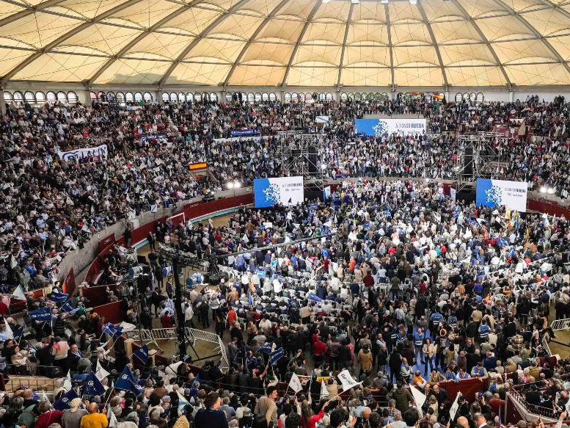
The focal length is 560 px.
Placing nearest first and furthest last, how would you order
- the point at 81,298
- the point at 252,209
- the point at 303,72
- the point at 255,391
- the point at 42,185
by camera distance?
the point at 255,391 → the point at 81,298 → the point at 42,185 → the point at 252,209 → the point at 303,72

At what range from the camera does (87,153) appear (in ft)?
122

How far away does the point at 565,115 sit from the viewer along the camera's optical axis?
146 feet

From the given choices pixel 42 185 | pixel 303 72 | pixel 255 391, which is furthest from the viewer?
pixel 303 72

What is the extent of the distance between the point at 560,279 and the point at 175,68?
35.8m

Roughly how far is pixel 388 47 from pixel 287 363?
35291 mm

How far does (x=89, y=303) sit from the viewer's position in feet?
79.7

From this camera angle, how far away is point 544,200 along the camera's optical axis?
126ft

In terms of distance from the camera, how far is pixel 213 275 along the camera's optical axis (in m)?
24.8

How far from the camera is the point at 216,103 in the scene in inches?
2081

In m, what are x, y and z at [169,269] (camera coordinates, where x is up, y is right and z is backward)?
(-2.84, -5.64, -29.96)

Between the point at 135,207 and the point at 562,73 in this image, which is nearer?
the point at 135,207

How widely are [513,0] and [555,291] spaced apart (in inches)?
745

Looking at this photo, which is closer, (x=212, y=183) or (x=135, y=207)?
(x=135, y=207)

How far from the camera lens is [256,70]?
166 ft

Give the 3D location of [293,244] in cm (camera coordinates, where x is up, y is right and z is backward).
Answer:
(-157, 63, -2880)

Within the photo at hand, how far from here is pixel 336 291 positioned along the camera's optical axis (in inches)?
863

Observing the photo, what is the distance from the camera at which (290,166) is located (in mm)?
46429

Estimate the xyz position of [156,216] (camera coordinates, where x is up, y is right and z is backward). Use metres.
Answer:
(-0.16, -7.82, -37.25)

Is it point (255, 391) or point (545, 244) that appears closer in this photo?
point (255, 391)

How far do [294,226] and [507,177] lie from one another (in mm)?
20372

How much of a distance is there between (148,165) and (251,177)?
7923 mm

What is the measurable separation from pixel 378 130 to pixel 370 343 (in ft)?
86.9
